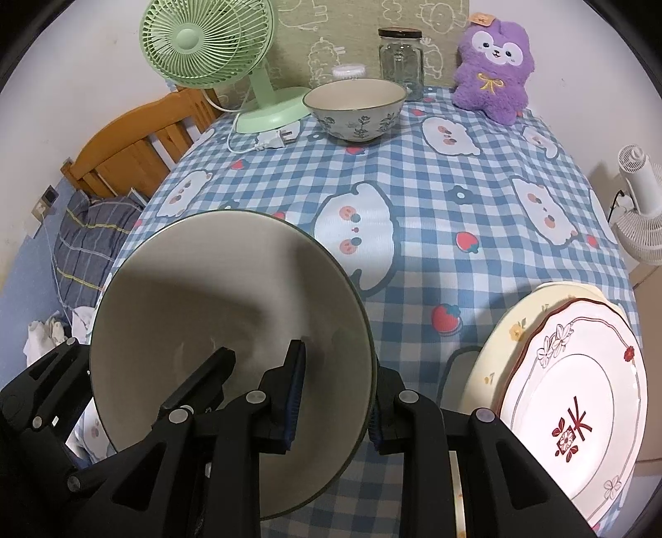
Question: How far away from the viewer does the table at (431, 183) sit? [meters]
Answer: approx. 0.243 m

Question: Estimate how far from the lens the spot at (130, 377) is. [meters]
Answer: approx. 0.091 m

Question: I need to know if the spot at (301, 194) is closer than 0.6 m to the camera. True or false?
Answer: true

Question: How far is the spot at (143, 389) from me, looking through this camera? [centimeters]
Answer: approx. 9.5 cm

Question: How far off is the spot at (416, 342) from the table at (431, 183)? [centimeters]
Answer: approx. 17.2 cm

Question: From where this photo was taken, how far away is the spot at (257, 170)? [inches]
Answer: approx. 11.9 in

